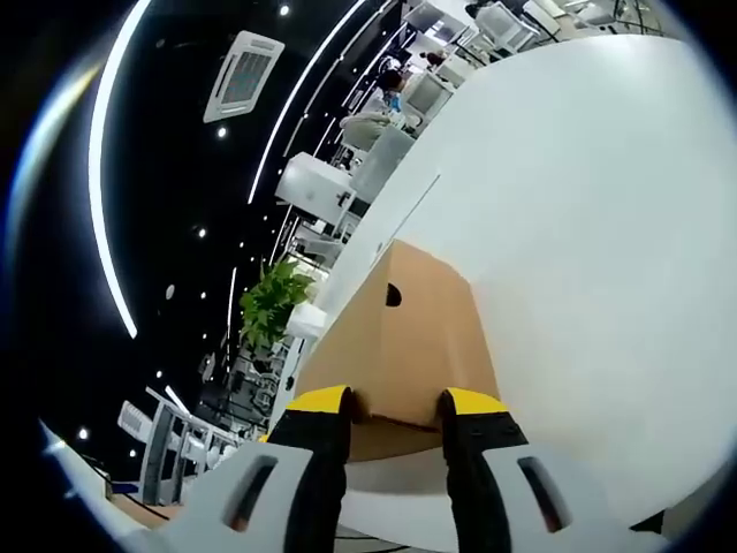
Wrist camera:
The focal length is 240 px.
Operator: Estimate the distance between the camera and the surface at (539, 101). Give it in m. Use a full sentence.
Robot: The range from the camera to the surface at (539, 101) is 0.23 m.
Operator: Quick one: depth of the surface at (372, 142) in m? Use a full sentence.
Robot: Measured from the camera, the surface at (372, 142) is 2.43 m away.
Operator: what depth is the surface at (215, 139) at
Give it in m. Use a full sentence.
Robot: The estimated depth of the surface at (215, 139) from the camera is 2.15 m.
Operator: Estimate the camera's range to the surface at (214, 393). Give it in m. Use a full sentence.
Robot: Seen from the camera, the surface at (214, 393) lies at a depth of 2.28 m.
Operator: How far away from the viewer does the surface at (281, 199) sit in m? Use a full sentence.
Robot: The camera depth at the surface at (281, 199) is 5.59 m.
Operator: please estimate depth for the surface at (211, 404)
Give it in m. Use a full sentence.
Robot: Looking through the camera, the surface at (211, 404) is about 2.13 m away.
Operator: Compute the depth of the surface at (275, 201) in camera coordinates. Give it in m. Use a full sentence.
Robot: Looking through the camera, the surface at (275, 201) is about 5.49 m away.
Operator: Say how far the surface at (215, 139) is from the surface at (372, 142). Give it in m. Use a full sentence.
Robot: The actual distance between the surface at (215, 139) and the surface at (372, 142) is close to 2.07 m.
